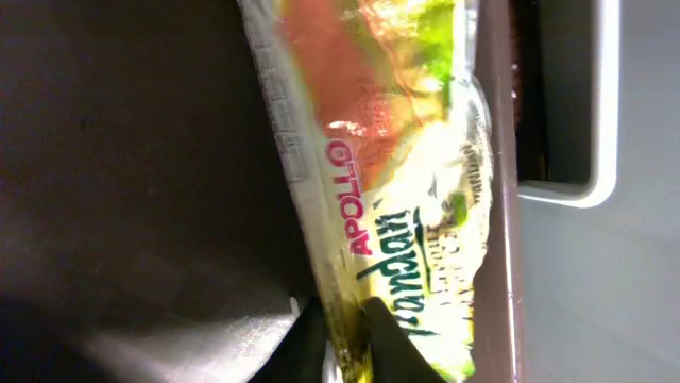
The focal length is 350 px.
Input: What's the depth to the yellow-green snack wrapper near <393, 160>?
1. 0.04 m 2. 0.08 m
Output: 2
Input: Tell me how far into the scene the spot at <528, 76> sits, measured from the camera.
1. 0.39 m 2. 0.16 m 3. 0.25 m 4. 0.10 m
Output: 4
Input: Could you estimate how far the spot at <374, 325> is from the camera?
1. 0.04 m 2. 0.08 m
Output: 2
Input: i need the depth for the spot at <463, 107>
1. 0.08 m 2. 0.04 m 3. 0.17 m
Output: 1
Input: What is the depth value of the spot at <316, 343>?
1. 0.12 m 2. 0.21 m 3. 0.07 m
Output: 3
